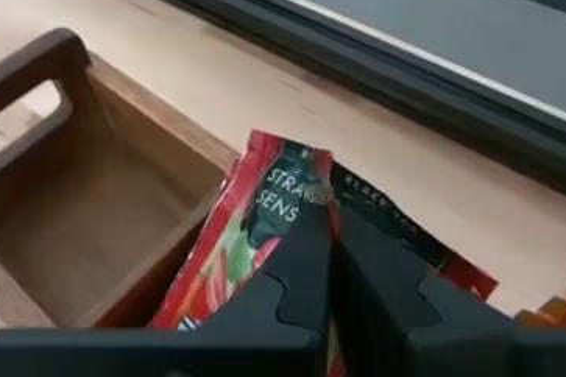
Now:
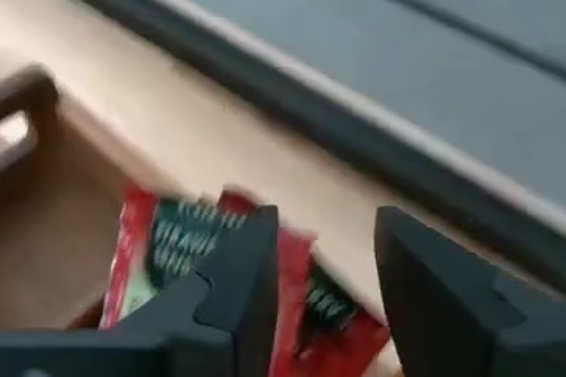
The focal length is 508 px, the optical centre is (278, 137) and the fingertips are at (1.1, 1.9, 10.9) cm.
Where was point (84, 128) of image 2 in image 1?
[117, 90]
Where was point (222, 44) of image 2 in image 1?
out of view
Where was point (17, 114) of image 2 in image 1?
[48, 84]
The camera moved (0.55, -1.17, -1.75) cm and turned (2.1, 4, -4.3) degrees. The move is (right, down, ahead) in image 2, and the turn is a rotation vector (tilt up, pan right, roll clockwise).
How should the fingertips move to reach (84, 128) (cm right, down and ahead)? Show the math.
Same point in image 1: (117, 90)
Lens distortion: small
Corrected for the turn = (117, 90) rotated by (-2.1, -4, 4.3) degrees = (81, 94)
Parallax in y = 94 - 128 = -34 px
Pixels from centre = 94 - 137 = -43 px
Depth = (focal length * move down - pixels from centre * move ahead) / parallax = (508 * (-1.17) - (-43) * (-1.75)) / (-34) = (-594.36 - 75.25) / (-34) = -669.61 / (-34) = 19.7 cm
Right of the camera = (x - centre x) * depth / focal length = (84 - 278) * 19.7 / 508 = -7.5 cm
Down from the camera = (y - centre y) * depth / focal length = (128 - 137) * 19.7 / 508 = -0.3 cm
From the fingertips = (right, down, depth) - fingertips = (-7.5, -0.3, 19.7) - (1.1, 1.9, 10.9) = (-8.6, -2.2, 8.8) cm
Between the fingers? no
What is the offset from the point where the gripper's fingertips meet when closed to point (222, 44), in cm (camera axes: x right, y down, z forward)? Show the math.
Same point in image 1: out of view, so can't triangulate
Depth by eye ~ 29.0 cm
Right of the camera = (x - centre x) * depth / focal length = (222 - 278) * 29.0 / 508 = -3.2 cm
Down from the camera = (y - centre y) * depth / focal length = (44 - 137) * 29.0 / 508 = -5.3 cm
From the fingertips = (right, down, depth) - fingertips = (-3.2, -5.3, 29.0) - (1.1, 1.9, 10.9) = (-4.3, -7.2, 18.1) cm
Between the fingers? no
